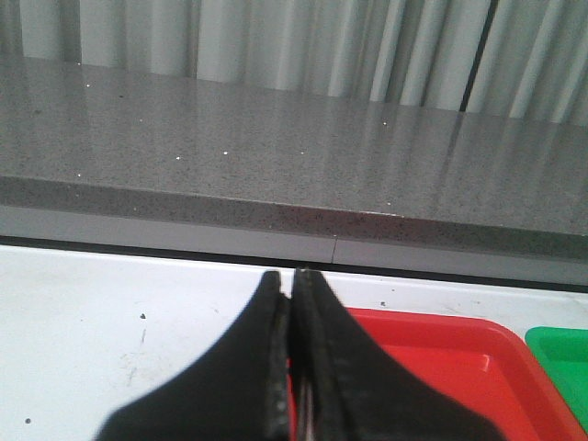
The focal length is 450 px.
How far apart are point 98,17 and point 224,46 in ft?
0.986

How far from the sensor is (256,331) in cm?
8.7

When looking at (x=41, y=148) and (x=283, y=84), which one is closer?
(x=41, y=148)

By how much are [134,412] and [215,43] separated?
3.685 feet

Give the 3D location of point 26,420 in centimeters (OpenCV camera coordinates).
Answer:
(-21.7, 17.8, 36.6)

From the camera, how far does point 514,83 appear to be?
3.800 ft

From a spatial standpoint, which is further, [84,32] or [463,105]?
[463,105]

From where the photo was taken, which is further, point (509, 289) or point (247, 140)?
point (247, 140)

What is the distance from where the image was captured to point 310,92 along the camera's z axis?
3.868 ft

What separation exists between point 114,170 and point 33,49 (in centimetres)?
73.3

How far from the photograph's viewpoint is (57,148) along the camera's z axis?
2.067ft

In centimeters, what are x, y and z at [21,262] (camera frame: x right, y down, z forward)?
(-32.7, 7.4, 54.5)

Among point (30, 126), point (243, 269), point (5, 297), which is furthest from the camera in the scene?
point (30, 126)

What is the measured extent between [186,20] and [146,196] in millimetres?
707

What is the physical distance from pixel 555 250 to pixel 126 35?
1.042 m

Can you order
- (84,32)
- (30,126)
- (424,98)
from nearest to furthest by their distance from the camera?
(30,126)
(84,32)
(424,98)

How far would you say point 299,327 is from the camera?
0.332 feet

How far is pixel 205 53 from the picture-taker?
1.113 m

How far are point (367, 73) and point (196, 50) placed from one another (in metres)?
0.437

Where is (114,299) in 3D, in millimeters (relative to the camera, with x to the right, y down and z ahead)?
(-201, 111, 506)

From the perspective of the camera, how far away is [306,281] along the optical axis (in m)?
0.111

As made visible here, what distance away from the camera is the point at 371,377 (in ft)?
0.237

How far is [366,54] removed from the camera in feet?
3.735
